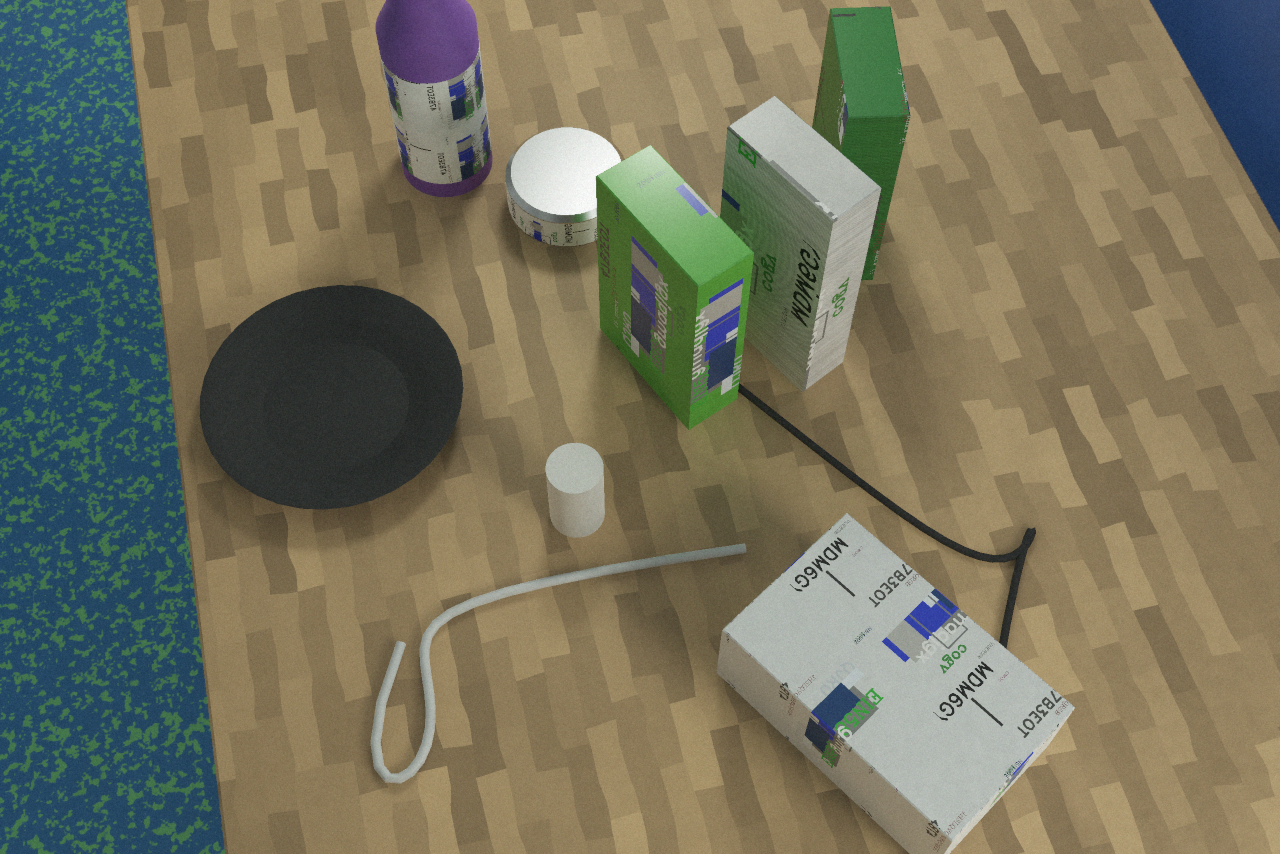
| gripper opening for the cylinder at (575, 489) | 3.3 cm |
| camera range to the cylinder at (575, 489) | 93.0 cm |
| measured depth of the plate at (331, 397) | 102.6 cm |
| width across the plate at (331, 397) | 16.8 cm |
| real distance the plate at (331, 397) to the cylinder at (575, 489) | 19.8 cm |
